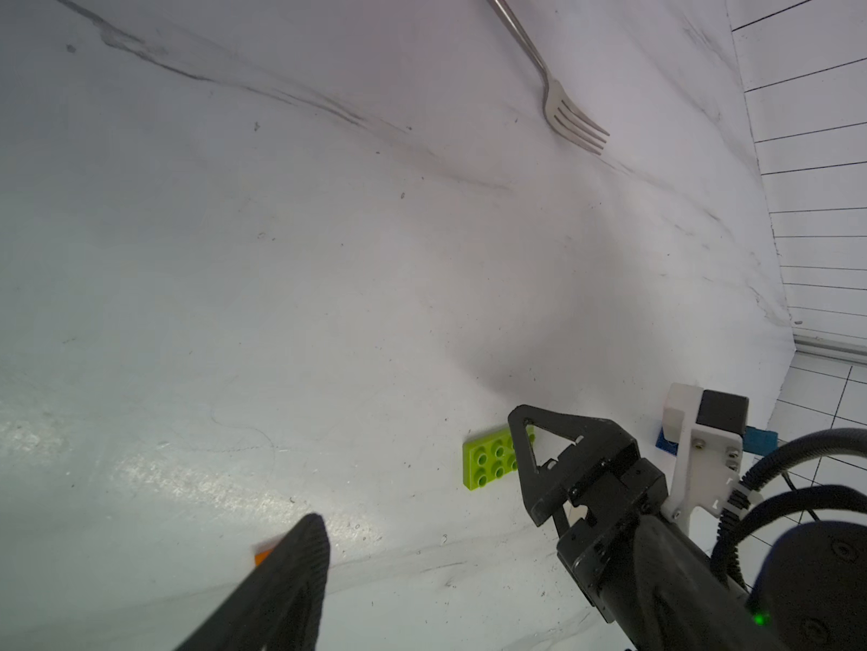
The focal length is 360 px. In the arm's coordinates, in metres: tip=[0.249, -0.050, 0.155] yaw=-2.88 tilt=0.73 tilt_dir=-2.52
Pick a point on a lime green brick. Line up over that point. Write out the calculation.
Lime green brick: pixel (490, 459)
Spot straight below the gripper: (321, 376)
Gap right in the picture ≈ 0.112 m
Gap up in the picture ≈ -0.087 m
Picture right, in the arm's axes = (cos(yaw), sin(yaw)) = (cos(-2.88), sin(-2.88)) = (-0.966, -0.259)
Picture up, in the arm's axes = (-sin(yaw), cos(yaw)) = (0.259, -0.966)
Move = gap right * picture right + gap up * picture up = 0.112 * (-0.966, -0.259) + (-0.087) * (0.259, -0.966) = (-0.131, 0.055) m
Target = tip + move = (0.249, -0.050) + (-0.131, 0.055) = (0.118, 0.005) m
Length of the move = sqrt((-0.131)^2 + 0.055^2) = 0.142 m
Already lined up (within 0.02 m)? 0.142 >= 0.02, so no
